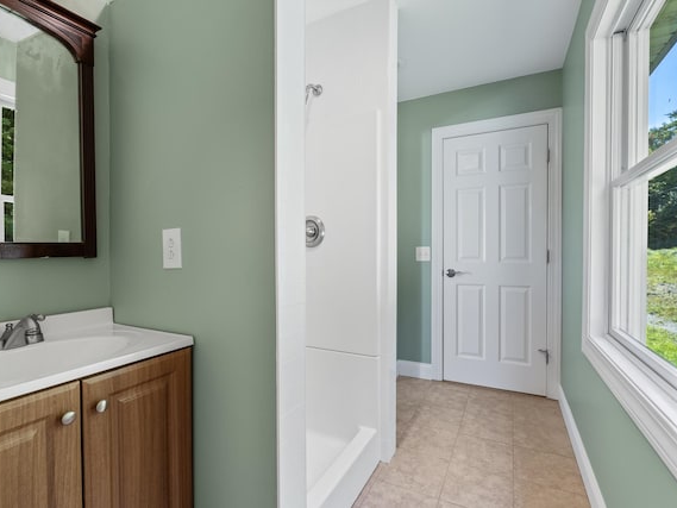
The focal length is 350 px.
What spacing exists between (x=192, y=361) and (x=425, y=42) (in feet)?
7.42

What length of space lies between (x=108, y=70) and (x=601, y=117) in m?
2.06

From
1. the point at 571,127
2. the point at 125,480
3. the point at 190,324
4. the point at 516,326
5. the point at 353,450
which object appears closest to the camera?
the point at 125,480

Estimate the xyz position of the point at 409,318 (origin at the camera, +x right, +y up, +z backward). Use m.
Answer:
(0.63, -0.56, -3.07)

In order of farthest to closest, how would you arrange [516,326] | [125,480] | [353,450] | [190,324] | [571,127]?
[516,326] > [571,127] > [353,450] > [190,324] > [125,480]

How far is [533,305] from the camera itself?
261cm

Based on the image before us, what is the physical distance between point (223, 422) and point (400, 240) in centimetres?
230

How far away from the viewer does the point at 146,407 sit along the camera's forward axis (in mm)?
989

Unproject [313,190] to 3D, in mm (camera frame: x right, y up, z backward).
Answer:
(-136, 348, -1940)

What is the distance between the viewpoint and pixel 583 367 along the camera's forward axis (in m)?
1.76

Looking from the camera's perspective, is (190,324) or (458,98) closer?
(190,324)

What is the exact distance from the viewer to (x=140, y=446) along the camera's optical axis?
0.97 meters

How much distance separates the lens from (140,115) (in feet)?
4.09

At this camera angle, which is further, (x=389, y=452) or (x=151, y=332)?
(x=389, y=452)

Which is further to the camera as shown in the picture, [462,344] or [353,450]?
[462,344]

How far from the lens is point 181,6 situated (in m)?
1.14

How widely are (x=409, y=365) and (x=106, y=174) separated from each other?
2.61 meters

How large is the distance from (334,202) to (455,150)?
59.2 inches

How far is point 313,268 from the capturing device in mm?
1942

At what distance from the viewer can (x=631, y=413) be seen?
104cm

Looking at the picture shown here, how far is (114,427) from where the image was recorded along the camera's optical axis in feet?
3.01

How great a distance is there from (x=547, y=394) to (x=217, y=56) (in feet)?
9.56

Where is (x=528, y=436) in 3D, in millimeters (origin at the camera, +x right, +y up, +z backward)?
(1110, -1060, -2025)
